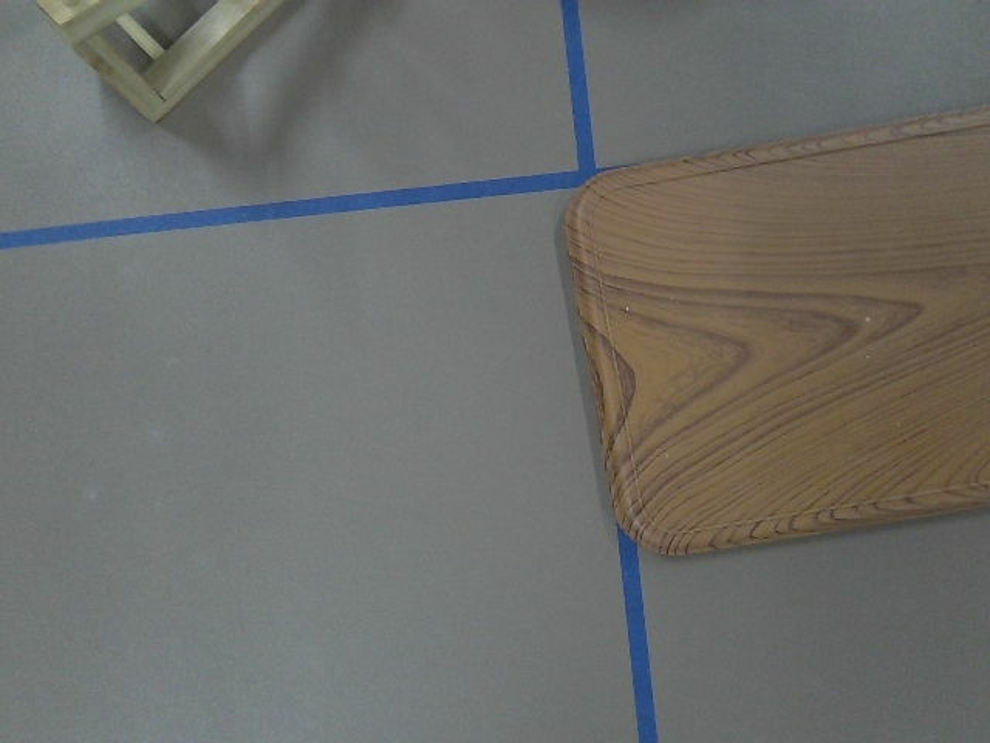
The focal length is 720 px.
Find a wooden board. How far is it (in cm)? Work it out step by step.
Pixel: (785, 297)
Opposite edges: (773, 145), (835, 529)
Span in the image = sqrt((835 - 773)**2 + (529 - 145)**2) = 389 px
Physical span ~ 21.4 cm
Depth = focal length * physical span / span in the image = 720 * 21.4 / 389 = 39.6 cm
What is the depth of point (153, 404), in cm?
42.2
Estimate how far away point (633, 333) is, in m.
0.398
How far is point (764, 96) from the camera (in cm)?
41.8
